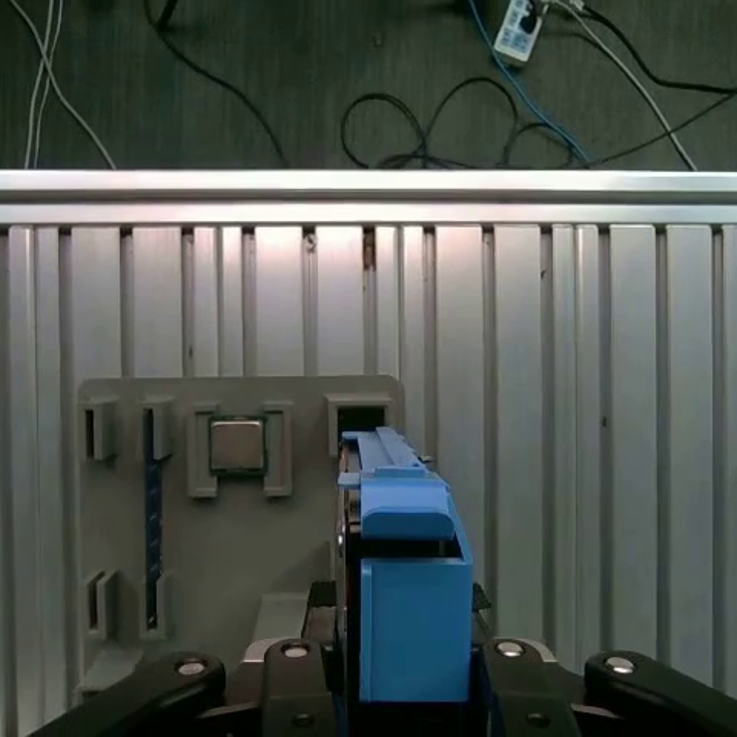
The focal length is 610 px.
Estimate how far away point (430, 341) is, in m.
0.41
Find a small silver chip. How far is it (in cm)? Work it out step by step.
Position in the image: (238, 452)
Endpoints: (236, 418), (238, 473)
Span in the image = sqrt((238 - 236)^2 + (473 - 418)^2) = 55 px
Physical span ≈ 3.5 cm
Depth = focal length * physical span / span in the image = 610 * 3.5 / 55 = 38.8 cm
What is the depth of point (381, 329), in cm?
40.7
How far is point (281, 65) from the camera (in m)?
1.23
